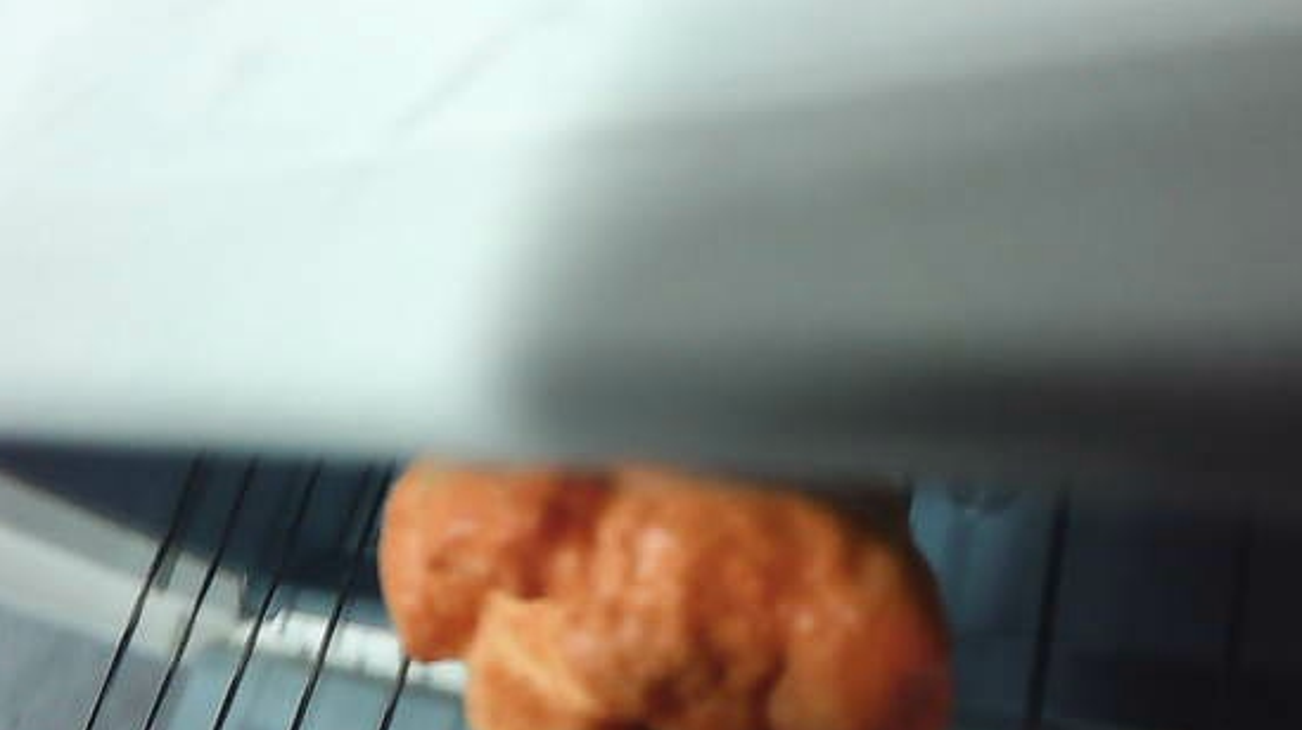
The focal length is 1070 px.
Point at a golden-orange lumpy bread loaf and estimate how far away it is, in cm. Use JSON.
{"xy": [688, 648], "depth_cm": 7.9}
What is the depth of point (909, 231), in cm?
7.4
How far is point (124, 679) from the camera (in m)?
0.375
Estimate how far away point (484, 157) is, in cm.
8.9
